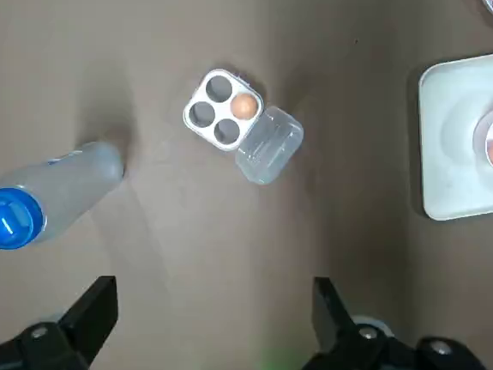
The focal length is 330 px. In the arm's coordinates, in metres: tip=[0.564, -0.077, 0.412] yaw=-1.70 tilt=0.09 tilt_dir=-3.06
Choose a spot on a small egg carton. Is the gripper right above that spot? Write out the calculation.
Small egg carton: pixel (209, 117)
Going straight down, the gripper lands at: (229, 151)
Gap right in the image ≈ -0.031 m
Gap up in the image ≈ 0.059 m
Image right, in the arm's axes = (cos(yaw), sin(yaw)) = (cos(-1.70), sin(-1.70)) = (-0.129, -0.992)
Image up, in the arm's axes = (-sin(yaw), cos(yaw)) = (0.992, -0.129)
Move = gap right × image right + gap up × image up = -0.031 × (-0.129, -0.992) + 0.059 × (0.992, -0.129) = (0.063, 0.023) m
Target = tip + move = (0.564, -0.077) + (0.063, 0.023) = (0.627, -0.054) m
Distance to move = √(0.063² + 0.023²) = 0.067 m
Lined up (within 0.02 m)? 0.067 ≥ 0.02, so no
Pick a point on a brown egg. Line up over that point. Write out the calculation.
Brown egg: pixel (243, 106)
Going straight down, the gripper lands at: (229, 151)
Gap right in the image ≈ 0.023 m
Gap up in the image ≈ 0.076 m
Image right, in the arm's axes = (cos(yaw), sin(yaw)) = (cos(-1.70), sin(-1.70)) = (-0.129, -0.992)
Image up, in the arm's axes = (-sin(yaw), cos(yaw)) = (0.992, -0.129)
Move = gap right × image right + gap up × image up = 0.023 × (-0.129, -0.992) + 0.076 × (0.992, -0.129) = (0.072, -0.033) m
Target = tip + move = (0.564, -0.077) + (0.072, -0.033) = (0.636, -0.110) m
Distance to move = √(0.072² + (-0.033)²) = 0.079 m
Lined up to begin with (within 0.02 m)? 0.079 ≥ 0.02, so no
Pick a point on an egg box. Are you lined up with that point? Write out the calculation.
Egg box: pixel (266, 138)
Going straight down, the gripper lands at: (229, 151)
Gap right in the image ≈ 0.056 m
Gap up in the image ≈ 0.029 m
Image right, in the arm's axes = (cos(yaw), sin(yaw)) = (cos(-1.70), sin(-1.70)) = (-0.129, -0.992)
Image up, in the arm's axes = (-sin(yaw), cos(yaw)) = (0.992, -0.129)
Move = gap right × image right + gap up × image up = 0.056 × (-0.129, -0.992) + 0.029 × (0.992, -0.129) = (0.022, -0.059) m
Target = tip + move = (0.564, -0.077) + (0.022, -0.059) = (0.586, -0.136) m
Distance to move = √(0.022² + (-0.059)²) = 0.063 m
Lined up (within 0.02 m)? 0.063 ≥ 0.02, so no
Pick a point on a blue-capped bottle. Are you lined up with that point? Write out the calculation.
Blue-capped bottle: pixel (36, 201)
Going straight down, the gripper lands at: (229, 151)
Gap right in the image ≈ -0.194 m
Gap up in the image ≈ -0.015 m
Image right, in the arm's axes = (cos(yaw), sin(yaw)) = (cos(-1.70), sin(-1.70)) = (-0.129, -0.992)
Image up, in the arm's axes = (-sin(yaw), cos(yaw)) = (0.992, -0.129)
Move = gap right × image right + gap up × image up = -0.194 × (-0.129, -0.992) + (-0.015) × (0.992, -0.129) = (0.010, 0.194) m
Target = tip + move = (0.564, -0.077) + (0.010, 0.194) = (0.574, 0.117) m
Distance to move = √(0.010² + 0.194²) = 0.194 m
Lined up (within 0.02 m)? 0.194 ≥ 0.02, so no
